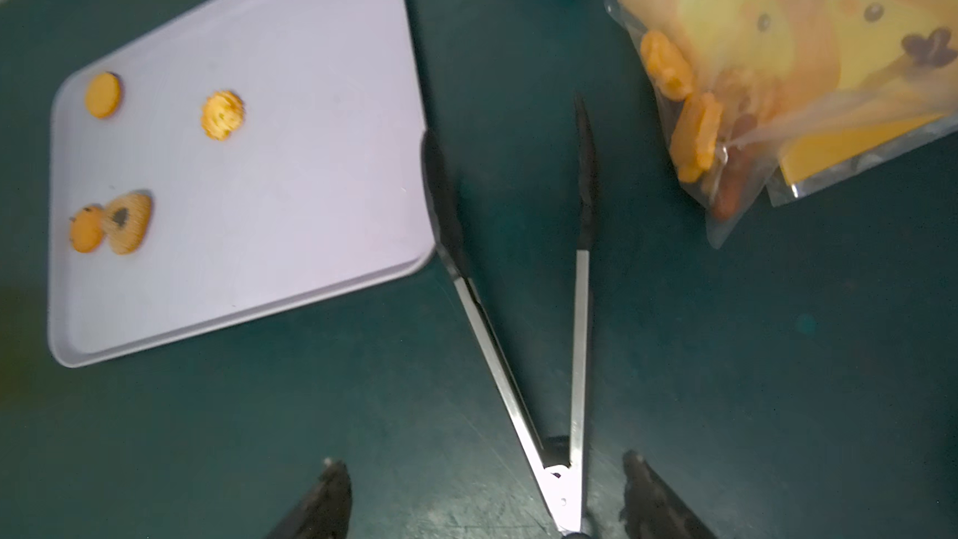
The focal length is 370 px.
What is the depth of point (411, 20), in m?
0.298
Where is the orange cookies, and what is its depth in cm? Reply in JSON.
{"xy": [222, 114], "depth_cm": 33.4}
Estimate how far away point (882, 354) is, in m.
0.189
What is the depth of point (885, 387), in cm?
18.7
